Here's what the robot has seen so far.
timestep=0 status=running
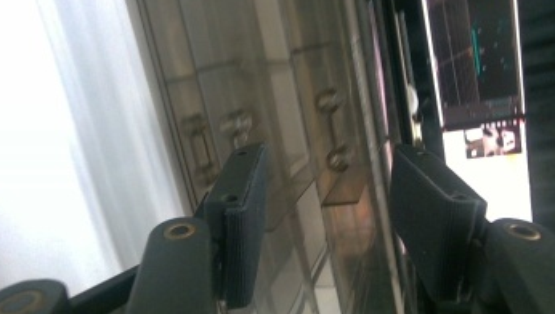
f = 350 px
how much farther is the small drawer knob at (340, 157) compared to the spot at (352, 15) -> Around 1.2 in, I think.
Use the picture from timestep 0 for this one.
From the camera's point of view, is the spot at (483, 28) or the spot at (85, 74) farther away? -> I'd go with the spot at (483, 28).
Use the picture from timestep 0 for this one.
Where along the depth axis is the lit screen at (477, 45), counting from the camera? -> I'd estimate 52.6 in.
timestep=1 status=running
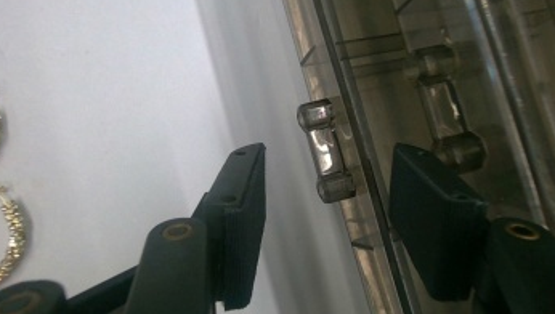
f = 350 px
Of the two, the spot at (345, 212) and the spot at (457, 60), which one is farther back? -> The spot at (345, 212), it's more distant.
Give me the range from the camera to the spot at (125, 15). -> The depth is 6.4 in.
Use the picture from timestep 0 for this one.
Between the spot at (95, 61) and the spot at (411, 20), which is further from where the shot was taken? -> My answer is the spot at (411, 20).
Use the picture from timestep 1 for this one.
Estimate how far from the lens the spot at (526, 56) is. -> Approximately 3.1 in.
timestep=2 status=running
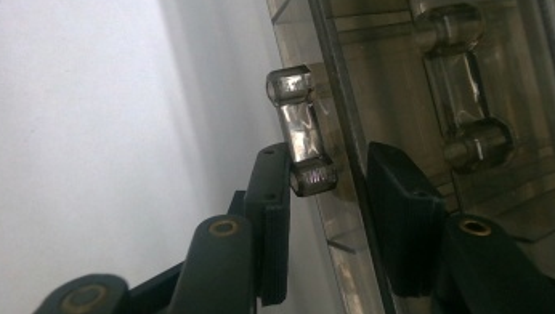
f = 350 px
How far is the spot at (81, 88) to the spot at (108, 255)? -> Just about 2.4 in.
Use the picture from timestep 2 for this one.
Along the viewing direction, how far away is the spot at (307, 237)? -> It's roughly 5.9 in from the lens.
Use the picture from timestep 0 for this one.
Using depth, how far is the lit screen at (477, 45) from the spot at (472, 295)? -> Around 61.0 in.
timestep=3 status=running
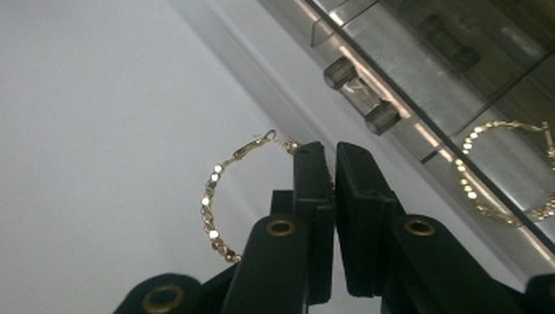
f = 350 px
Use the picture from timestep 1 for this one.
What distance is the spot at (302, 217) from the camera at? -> Looks like 6.6 in.
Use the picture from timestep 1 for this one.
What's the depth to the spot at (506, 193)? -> I'd estimate 3.4 in.
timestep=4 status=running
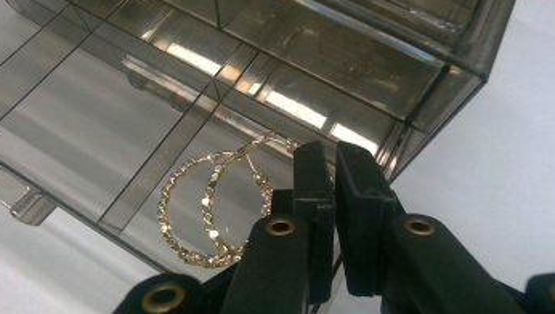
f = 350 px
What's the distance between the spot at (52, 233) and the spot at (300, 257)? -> About 5.7 in, straight-line.
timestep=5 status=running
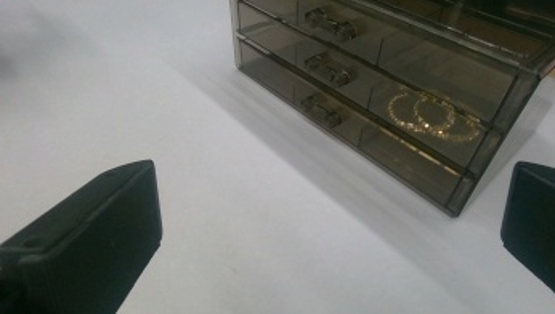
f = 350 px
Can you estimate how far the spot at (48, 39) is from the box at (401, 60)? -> 14.8 in or so.
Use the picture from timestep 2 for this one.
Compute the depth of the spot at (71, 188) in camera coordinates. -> Maybe 4.9 in.
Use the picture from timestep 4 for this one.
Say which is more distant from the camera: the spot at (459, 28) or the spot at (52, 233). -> The spot at (52, 233) is the farther one.
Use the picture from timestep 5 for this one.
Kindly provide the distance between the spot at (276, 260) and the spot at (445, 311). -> About 3.5 in, straight-line.
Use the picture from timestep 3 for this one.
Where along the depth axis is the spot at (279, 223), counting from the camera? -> Roughly 2.7 in.
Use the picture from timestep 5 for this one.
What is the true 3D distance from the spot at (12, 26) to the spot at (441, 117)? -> roughly 18.3 in
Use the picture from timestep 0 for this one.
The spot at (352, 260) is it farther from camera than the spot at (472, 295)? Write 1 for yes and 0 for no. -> 1
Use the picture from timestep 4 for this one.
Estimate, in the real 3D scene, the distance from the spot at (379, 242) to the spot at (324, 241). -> ~0.5 in
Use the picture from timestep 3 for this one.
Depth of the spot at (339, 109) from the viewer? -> 7.2 in.
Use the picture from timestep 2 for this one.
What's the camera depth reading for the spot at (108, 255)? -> The camera is 5.0 in from the spot at (108, 255).
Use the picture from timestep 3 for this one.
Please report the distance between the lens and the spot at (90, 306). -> Around 6.1 in.
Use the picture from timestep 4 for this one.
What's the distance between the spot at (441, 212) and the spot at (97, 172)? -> Around 6.7 in, point to point.
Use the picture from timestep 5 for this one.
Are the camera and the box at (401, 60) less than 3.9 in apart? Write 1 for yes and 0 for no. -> 0
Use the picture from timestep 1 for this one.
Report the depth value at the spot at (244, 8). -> About 6.9 in from the camera.
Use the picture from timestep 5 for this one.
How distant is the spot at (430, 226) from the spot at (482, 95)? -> I'd say 3.3 in.
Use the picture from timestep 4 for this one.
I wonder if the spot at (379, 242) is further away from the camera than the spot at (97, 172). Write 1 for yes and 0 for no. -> 0
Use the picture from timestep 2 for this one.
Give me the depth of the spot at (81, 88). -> The camera is 5.0 in from the spot at (81, 88).
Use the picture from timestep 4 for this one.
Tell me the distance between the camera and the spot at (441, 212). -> Roughly 6.8 in.
